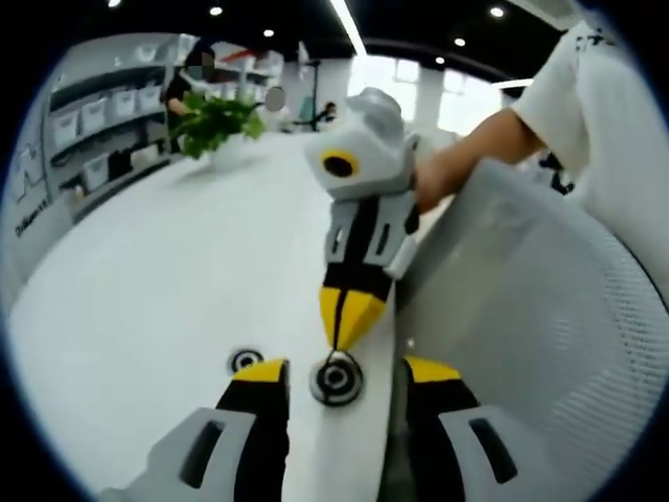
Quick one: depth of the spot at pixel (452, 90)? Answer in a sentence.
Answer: The spot at pixel (452, 90) lies at roughly 330.2 centimetres from the camera.
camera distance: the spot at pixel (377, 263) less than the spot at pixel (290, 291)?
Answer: Yes.
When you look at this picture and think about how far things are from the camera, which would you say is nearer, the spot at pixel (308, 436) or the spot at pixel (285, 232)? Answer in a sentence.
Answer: The spot at pixel (308, 436) and the spot at pixel (285, 232) differ in depth, and the closer of them is the spot at pixel (308, 436).
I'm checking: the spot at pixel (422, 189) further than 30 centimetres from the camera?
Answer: No.
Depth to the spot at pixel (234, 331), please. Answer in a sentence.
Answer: Measured from the camera, the spot at pixel (234, 331) is 20.9 centimetres away.
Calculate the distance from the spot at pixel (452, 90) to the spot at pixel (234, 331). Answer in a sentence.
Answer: The spot at pixel (452, 90) and the spot at pixel (234, 331) sit about 538.0 centimetres from each other.
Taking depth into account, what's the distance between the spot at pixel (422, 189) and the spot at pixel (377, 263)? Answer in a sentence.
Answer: The vector from the spot at pixel (422, 189) to the spot at pixel (377, 263) has a length of 11.4 centimetres.
